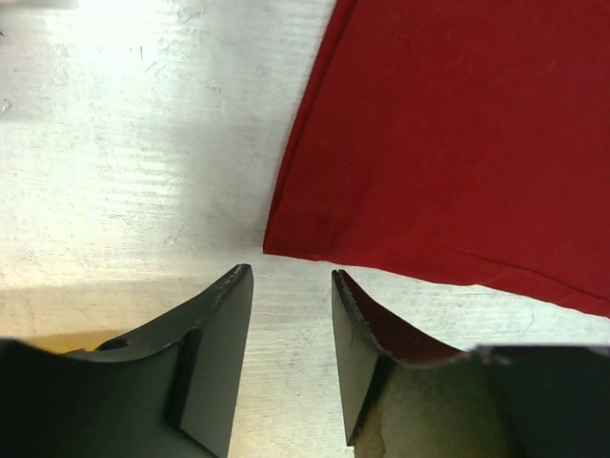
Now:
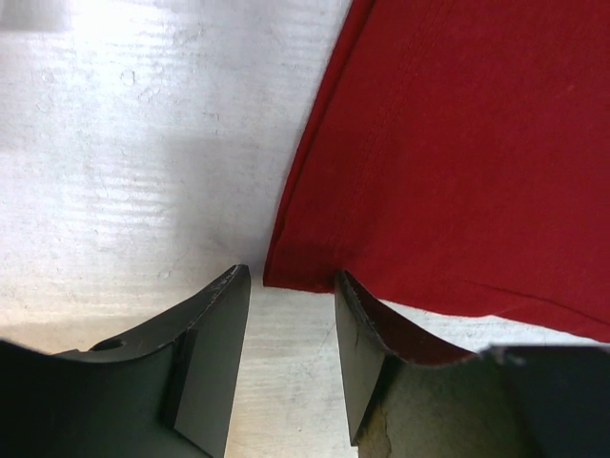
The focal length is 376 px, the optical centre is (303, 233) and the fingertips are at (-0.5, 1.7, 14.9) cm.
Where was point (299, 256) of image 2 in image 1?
[296, 225]
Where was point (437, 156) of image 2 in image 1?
[426, 128]
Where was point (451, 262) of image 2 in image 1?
[440, 232]
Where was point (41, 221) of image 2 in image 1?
[56, 189]
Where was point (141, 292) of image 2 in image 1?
[148, 258]
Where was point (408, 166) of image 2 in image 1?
[399, 139]
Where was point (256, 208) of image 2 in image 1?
[256, 178]
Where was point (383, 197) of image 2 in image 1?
[375, 169]
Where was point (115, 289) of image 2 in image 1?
[124, 255]
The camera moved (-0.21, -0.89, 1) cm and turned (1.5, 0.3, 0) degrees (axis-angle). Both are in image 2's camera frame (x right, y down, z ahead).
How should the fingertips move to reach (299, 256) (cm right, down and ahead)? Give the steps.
In image 1: (296, 225)
Lens distortion: small
Without the rotation = (296, 225) rotated by (-1.5, -0.3, 0) degrees = (294, 235)
Parallax in y = 235 - 256 = -21 px
Pixels from centre = 235 - 233 = 2 px
Depth = (focal length * move down - pixels from centre * move ahead) / parallax = (376 * (-0.89) - 2 * 1) / (-21) = (-334.64 - 2) / (-21) = -336.64 / (-21) = 16.0 cm
Right of the camera = (x - centre x) * depth / focal length = (299 - 303) * 16.0 / 376 = -0.2 cm
Down from the camera = (y - centre y) * depth / focal length = (256 - 233) * 16.0 / 376 = 1.0 cm
Offset = (right, down, depth) - fingertips = (-0.2, 1.0, 16.0) - (-0.5, 1.7, 14.9) = (0.3, -0.7, 1.1) cm
Between the fingers? maybe
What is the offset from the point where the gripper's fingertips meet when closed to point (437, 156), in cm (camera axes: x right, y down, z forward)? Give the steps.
In image 1: (426, 128)
Lens distortion: small
Without the rotation = (426, 128) rotated by (-1.5, -0.3, 0) degrees = (423, 139)
Parallax in y = 139 - 156 = -17 px
Pixels from centre = 139 - 233 = -94 px
Depth = (focal length * move down - pixels from centre * move ahead) / parallax = (376 * (-0.89) - (-94) * 1) / (-17) = (-334.64 - (-94)) / (-17) = -240.64 / (-17) = 14.2 cm
Right of the camera = (x - centre x) * depth / focal length = (437 - 303) * 14.2 / 376 = 5.1 cm
Down from the camera = (y - centre y) * depth / focal length = (156 - 233) * 14.2 / 376 = -2.9 cm
Offset = (right, down, depth) - fingertips = (5.1, -2.9, 14.2) - (-0.5, 1.7, 14.9) = (5.6, -4.6, -0.7) cm
Between the fingers? no
